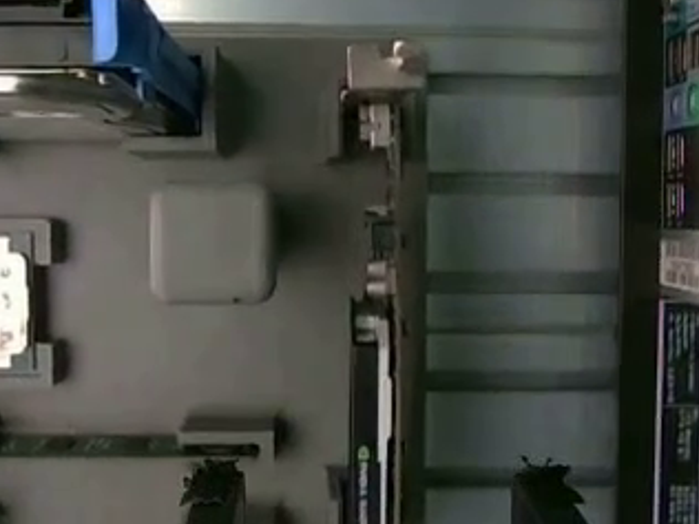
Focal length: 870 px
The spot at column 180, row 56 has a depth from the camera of 10.2 inches.
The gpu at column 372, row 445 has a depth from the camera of 10.8 inches.
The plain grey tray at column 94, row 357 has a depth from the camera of 13.5 inches.
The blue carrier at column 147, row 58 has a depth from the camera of 7.7 inches.
